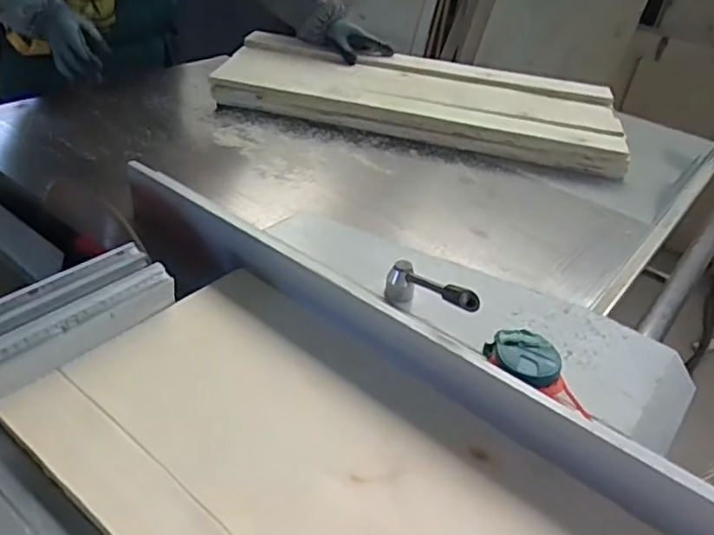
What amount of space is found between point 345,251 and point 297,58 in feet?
2.25

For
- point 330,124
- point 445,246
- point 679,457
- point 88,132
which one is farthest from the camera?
point 679,457

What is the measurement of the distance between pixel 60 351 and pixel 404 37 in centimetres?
222.9

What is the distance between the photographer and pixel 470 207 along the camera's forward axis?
97.1 cm

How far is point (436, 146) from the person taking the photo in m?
1.15

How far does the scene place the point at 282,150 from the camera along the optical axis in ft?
3.54

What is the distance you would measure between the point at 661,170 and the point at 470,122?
361mm

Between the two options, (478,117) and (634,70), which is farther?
(634,70)

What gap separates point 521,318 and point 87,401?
45.7 cm

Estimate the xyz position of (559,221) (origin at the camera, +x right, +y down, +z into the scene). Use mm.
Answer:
(320, -73, 978)

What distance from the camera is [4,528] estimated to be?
1.609 ft

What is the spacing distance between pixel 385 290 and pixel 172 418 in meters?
0.27

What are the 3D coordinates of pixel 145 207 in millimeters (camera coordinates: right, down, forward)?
(-288, -82, 839)

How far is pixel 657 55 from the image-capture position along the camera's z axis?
2151 millimetres

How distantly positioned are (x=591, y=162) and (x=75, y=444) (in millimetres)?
929

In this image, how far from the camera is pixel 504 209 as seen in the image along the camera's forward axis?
98.5 cm

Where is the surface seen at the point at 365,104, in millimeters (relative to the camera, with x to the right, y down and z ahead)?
(15, -301, 1139)

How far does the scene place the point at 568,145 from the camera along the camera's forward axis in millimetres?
1095

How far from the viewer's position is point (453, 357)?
0.60 m

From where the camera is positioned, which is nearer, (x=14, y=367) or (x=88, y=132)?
(x=14, y=367)

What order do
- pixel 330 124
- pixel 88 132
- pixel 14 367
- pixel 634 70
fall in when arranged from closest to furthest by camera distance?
pixel 14 367 < pixel 88 132 < pixel 330 124 < pixel 634 70

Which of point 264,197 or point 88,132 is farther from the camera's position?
point 88,132

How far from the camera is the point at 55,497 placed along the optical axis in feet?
1.69
